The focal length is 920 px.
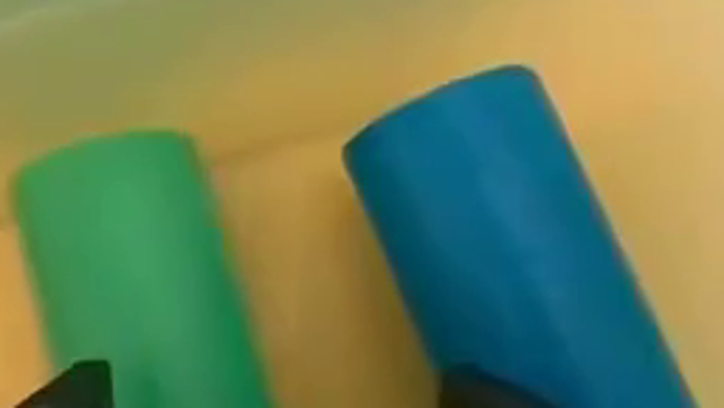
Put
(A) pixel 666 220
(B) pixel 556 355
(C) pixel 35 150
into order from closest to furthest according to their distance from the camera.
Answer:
1. (B) pixel 556 355
2. (C) pixel 35 150
3. (A) pixel 666 220

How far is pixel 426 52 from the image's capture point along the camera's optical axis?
0.143 meters

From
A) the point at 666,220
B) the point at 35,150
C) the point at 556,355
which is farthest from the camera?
the point at 666,220

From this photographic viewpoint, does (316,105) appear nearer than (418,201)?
No

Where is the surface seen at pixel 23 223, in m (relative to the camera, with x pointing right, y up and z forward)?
(-0.049, -0.003, 0.126)

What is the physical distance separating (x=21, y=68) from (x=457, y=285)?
62 mm

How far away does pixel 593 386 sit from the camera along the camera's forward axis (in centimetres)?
11.0

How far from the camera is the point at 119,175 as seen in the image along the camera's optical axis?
0.124 m

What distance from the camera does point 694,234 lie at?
0.156m

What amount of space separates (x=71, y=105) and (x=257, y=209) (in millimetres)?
39

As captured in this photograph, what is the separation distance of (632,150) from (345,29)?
55 millimetres

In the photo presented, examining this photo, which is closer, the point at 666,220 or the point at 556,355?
the point at 556,355

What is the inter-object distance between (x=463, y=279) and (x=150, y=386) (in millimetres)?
42

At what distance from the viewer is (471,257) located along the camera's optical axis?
11.5cm

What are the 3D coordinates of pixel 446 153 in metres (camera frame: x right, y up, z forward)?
(0.010, 0.006, 0.117)

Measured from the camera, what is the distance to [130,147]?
0.414ft

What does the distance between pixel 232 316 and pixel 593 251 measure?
4.7cm

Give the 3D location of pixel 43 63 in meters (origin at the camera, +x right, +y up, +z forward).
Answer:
(-0.041, 0.019, 0.115)

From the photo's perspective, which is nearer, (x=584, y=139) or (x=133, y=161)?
(x=133, y=161)

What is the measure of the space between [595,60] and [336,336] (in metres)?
0.060

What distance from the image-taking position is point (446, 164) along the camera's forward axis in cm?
11.7

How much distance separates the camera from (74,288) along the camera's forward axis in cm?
11.9

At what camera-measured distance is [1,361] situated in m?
0.146
